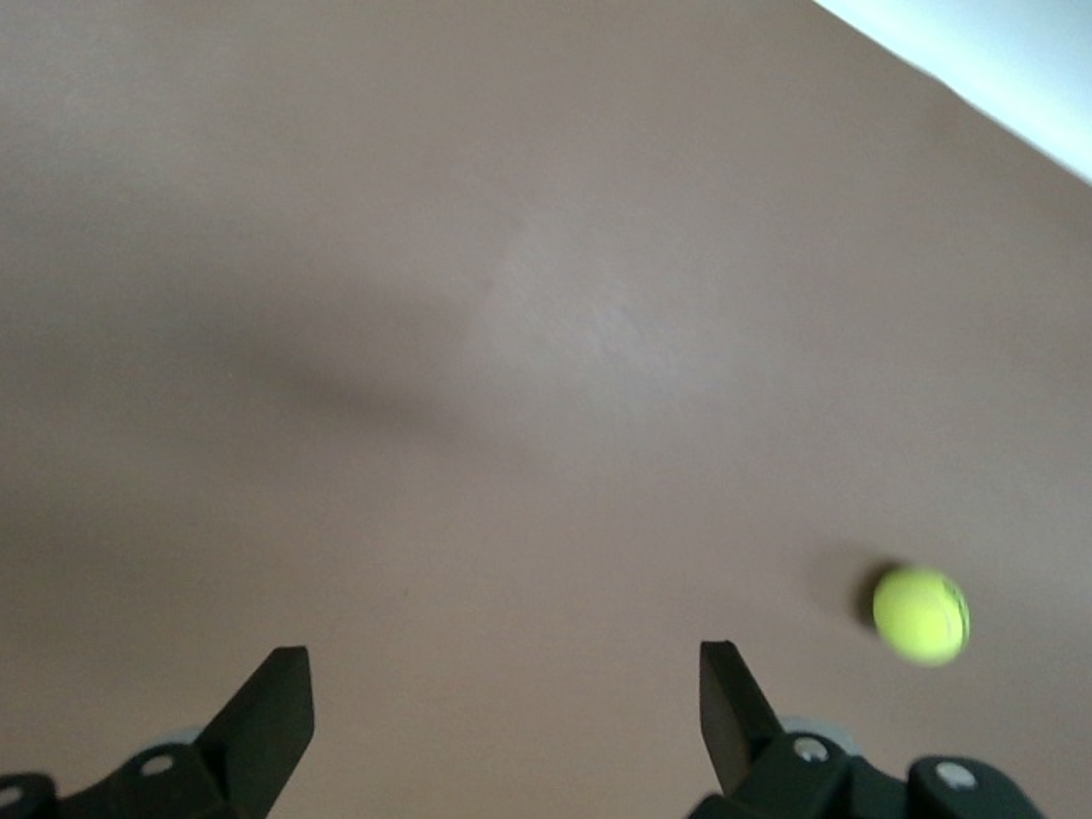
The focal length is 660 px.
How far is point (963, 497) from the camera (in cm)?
53.8
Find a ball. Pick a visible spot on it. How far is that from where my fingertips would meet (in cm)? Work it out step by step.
Where the fingertips would meet: pixel (506, 652), depth ≈ 16.4 cm
Ball: pixel (918, 609), depth ≈ 49.3 cm
Forward = object depth - fingertip depth = 49.3 - 16.4 = 32.9 cm
Right of the fingertips ≈ 28.9 cm
Down from the fingertips ≈ 8.9 cm
Distance = √(forward² + right² + down²) = √(32.9² + 28.9² + 8.9²) = 44.7 cm
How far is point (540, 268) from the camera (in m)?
0.47
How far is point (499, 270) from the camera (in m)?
0.46
